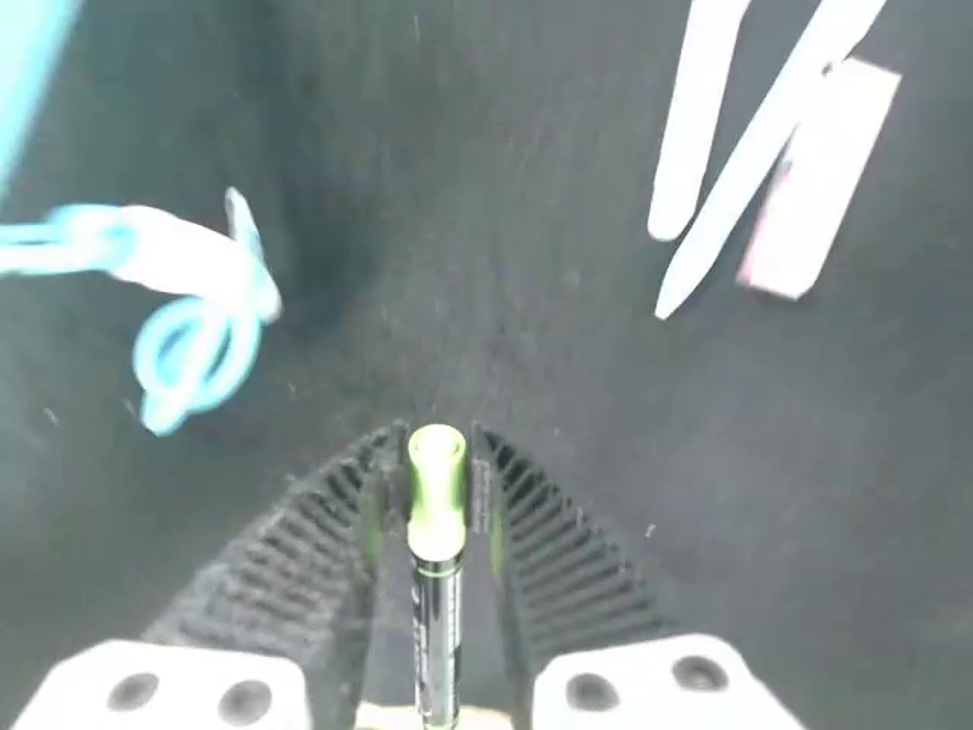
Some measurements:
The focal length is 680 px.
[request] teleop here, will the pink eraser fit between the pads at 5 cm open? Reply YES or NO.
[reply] YES
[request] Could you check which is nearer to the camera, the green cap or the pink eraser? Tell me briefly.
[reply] Going with the green cap.
